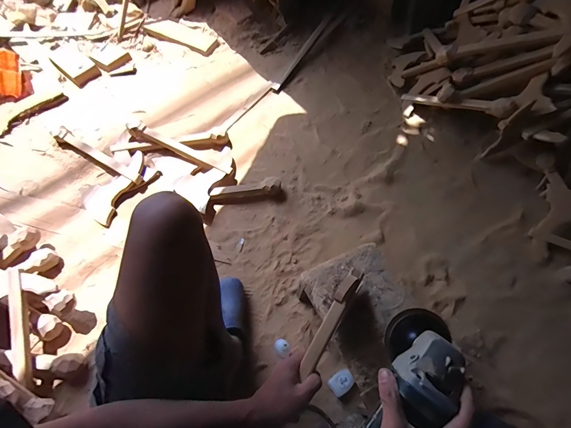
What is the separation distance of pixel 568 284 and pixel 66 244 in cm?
144.7

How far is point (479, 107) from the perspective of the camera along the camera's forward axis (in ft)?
3.275

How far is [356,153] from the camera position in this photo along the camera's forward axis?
106.7cm

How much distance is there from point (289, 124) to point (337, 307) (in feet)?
2.469

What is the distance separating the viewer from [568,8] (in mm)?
844

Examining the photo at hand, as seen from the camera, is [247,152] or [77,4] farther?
[77,4]

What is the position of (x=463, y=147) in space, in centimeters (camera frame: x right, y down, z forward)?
(64.5, -24.1, 110.4)

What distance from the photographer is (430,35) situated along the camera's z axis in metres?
1.245

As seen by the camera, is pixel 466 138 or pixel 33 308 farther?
pixel 466 138

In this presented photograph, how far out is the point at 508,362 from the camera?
0.772m

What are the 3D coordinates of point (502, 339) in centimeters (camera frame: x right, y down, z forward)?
(57.4, 33.1, 80.7)

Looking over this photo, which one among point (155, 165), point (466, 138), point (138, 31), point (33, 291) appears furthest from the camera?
point (138, 31)

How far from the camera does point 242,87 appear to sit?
1.154 metres

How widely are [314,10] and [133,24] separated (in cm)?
74.8

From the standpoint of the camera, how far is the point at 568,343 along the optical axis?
32.24 inches

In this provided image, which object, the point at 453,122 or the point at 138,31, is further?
the point at 138,31

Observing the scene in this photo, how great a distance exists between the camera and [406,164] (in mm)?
1050

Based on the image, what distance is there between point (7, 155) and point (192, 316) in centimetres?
100.1

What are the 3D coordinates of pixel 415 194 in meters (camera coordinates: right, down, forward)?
(0.423, -0.065, 0.997)

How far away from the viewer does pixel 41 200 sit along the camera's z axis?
3.046ft

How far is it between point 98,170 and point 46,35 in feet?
2.360

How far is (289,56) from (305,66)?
0.090 meters

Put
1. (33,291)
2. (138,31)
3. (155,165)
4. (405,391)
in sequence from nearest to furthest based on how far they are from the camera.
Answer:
(405,391), (33,291), (155,165), (138,31)
